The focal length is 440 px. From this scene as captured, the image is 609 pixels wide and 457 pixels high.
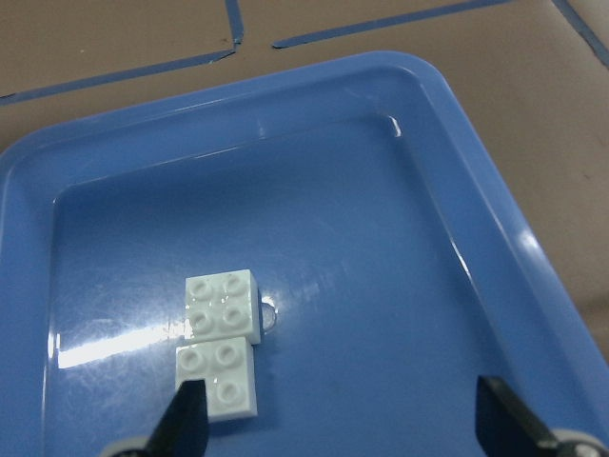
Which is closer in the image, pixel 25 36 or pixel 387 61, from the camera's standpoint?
pixel 387 61

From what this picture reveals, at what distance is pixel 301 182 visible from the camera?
263 mm

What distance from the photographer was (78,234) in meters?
0.258

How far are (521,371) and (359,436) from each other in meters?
0.078

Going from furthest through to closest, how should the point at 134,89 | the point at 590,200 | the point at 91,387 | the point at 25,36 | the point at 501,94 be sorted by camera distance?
the point at 25,36, the point at 134,89, the point at 501,94, the point at 590,200, the point at 91,387

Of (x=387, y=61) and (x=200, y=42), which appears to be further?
(x=200, y=42)

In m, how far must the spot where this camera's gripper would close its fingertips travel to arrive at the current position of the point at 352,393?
0.047

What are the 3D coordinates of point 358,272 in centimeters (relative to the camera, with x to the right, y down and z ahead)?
(2.7, 2.3, 23.2)

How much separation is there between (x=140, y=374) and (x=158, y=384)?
1.1cm

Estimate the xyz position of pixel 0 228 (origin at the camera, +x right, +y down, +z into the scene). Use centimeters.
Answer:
(-16.0, 0.0, 23.1)

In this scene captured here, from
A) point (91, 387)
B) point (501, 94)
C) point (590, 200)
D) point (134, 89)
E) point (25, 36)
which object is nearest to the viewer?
point (91, 387)

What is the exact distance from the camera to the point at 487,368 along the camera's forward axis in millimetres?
203

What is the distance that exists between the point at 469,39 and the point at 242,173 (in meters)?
0.192

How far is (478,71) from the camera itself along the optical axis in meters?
0.299

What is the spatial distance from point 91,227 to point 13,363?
84mm

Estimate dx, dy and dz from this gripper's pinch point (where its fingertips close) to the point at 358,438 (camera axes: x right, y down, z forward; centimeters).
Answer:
(1.1, 3.4, 3.3)

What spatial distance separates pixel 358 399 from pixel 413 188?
0.394 feet

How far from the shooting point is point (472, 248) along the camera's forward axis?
0.732 ft

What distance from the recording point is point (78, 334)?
0.227 m

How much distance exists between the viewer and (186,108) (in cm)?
25.8

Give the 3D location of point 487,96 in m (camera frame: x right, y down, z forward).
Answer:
(0.118, -0.086, 0.288)

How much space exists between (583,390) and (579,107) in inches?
7.39

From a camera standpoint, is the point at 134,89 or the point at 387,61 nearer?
the point at 387,61

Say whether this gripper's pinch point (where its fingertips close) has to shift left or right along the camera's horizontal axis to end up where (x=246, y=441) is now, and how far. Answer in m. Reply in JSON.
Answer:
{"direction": "left", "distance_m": 0.038}

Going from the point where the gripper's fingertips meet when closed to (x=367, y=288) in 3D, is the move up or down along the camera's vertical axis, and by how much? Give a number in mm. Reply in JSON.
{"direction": "up", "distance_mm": 27}

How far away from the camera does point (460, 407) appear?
196 mm

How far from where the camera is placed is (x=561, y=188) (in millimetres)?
249
